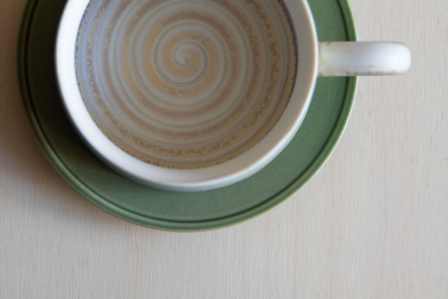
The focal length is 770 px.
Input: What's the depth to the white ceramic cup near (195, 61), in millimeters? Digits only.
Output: 294
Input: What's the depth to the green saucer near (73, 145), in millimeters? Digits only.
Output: 273
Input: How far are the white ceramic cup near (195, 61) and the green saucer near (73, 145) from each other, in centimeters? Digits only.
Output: 6
